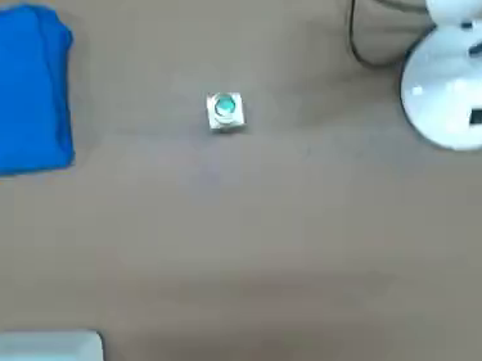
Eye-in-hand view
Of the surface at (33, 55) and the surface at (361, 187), the surface at (361, 187) is lower.
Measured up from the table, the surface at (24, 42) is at 3 cm.
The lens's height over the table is 59 cm.
